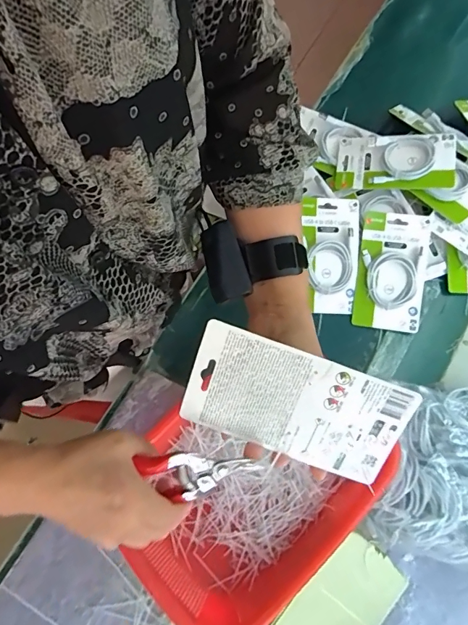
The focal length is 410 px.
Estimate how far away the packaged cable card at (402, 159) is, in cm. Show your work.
Opposite edges: (336, 163), (455, 161)
Physical size ≈ 19.4 cm
Size in the image = √((455 - 336)² + (163 - 161)²) = 119 px
Depth = focal length · physical size / size in the image = 410 · 19.4 / 119 = 66.8 cm
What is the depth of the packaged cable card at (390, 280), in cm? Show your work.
Opposite edges: (398, 214), (385, 330)
Physical size ≈ 18.1 cm
Size in the image = √((398 - 385)² + (330 - 214)²) = 117 px
Depth = focal length · physical size / size in the image = 410 · 18.1 / 117 = 63.4 cm
